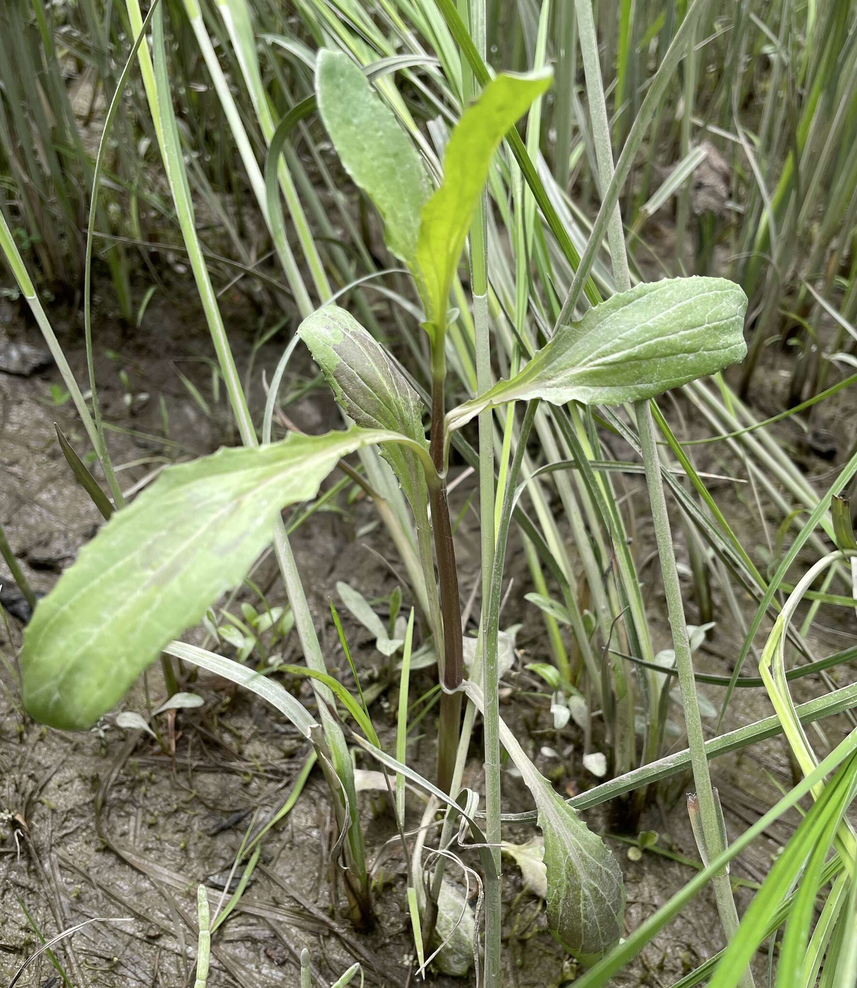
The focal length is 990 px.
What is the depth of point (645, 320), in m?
0.204
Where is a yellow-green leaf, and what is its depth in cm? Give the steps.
Location: (466, 183)
Opposite edges: (426, 317), (509, 74)
Size in the image = √((509 - 426)² + (317 - 74)²) = 257 px
Real size ≈ 4.6 cm
Depth = focal length · real size / size in the image = 990 · 4.6 / 257 = 17.7 cm
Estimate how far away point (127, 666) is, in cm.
15.8
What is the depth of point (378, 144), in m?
0.195
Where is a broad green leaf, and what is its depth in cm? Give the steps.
Location: (163, 569)
Opposite edges: (24, 700), (356, 427)
Size in the image = √((356 - 24)² + (700 - 427)²) = 430 px
Real size ≈ 7.1 cm
Depth = focal length · real size / size in the image = 990 · 7.1 / 430 = 16.3 cm
